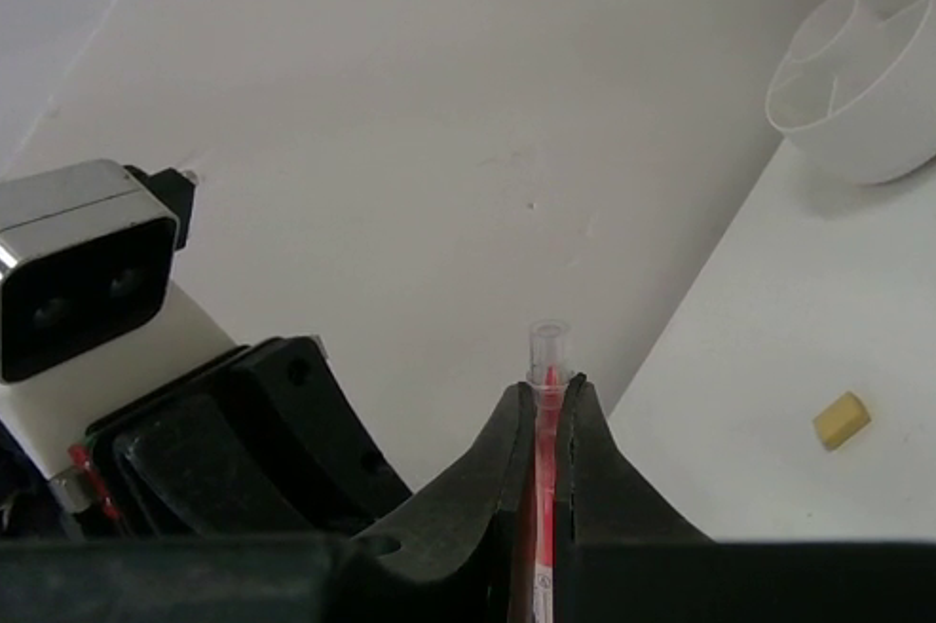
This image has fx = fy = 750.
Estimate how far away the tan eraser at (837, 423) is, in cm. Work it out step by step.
Real span ≈ 3.7 cm
Opposite edges: (818, 438), (863, 403)
Span in the image = sqrt((863 - 818)^2 + (438 - 403)^2) = 57 px
Depth = focal length * real span / span in the image = 750 * 3.7 / 57 = 48.7 cm
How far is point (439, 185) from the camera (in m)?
0.694
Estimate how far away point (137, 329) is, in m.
0.197
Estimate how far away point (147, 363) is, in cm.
19.6
